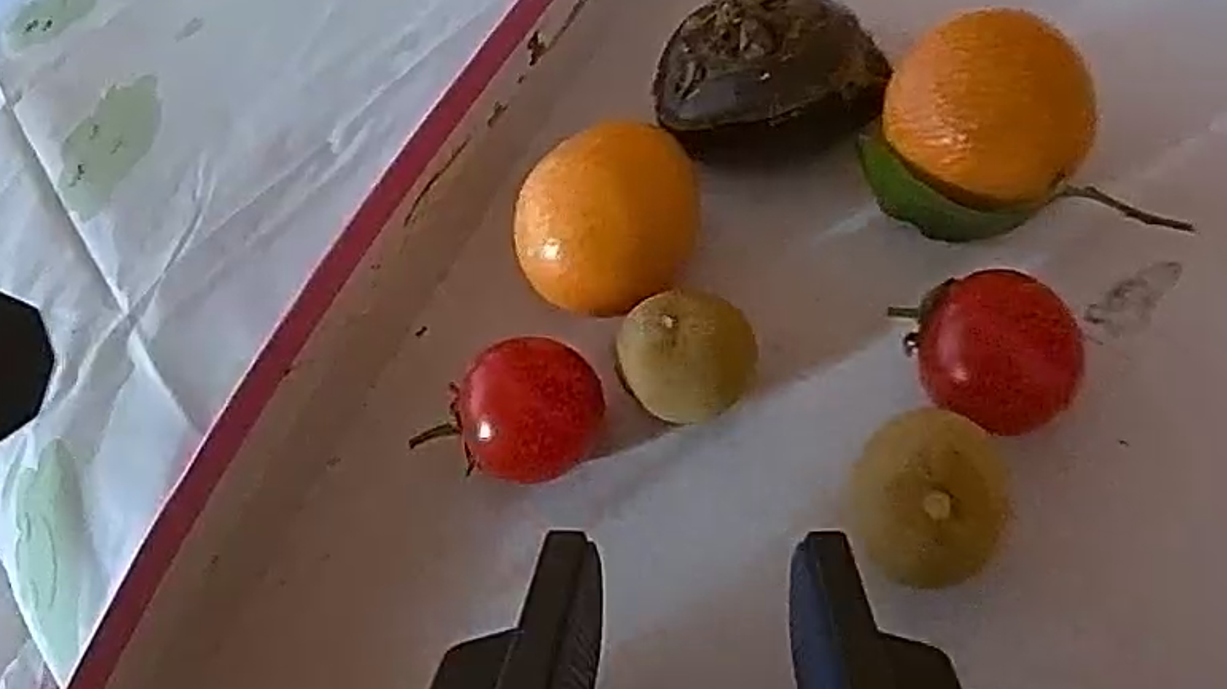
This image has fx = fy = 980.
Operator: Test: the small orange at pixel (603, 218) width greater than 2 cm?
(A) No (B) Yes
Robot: (B)
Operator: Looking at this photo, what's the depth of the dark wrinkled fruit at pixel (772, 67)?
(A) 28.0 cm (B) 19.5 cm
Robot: (B)
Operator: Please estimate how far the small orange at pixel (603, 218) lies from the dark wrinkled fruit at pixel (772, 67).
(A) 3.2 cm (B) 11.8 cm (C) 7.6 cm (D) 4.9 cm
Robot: (D)
